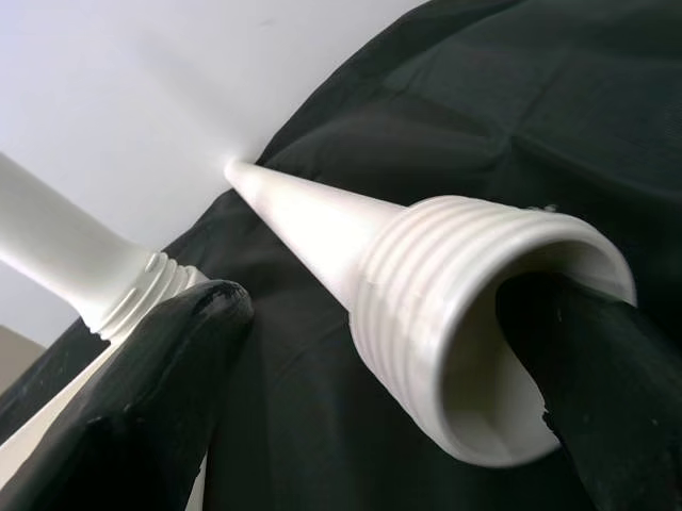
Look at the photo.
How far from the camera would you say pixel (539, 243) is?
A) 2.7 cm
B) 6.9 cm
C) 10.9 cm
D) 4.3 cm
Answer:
B
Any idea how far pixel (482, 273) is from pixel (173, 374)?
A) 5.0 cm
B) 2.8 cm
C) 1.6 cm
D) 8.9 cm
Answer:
A
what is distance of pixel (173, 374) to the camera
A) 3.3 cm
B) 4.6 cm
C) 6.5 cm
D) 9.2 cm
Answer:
C
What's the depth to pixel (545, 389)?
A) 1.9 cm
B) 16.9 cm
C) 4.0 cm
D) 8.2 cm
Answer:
D
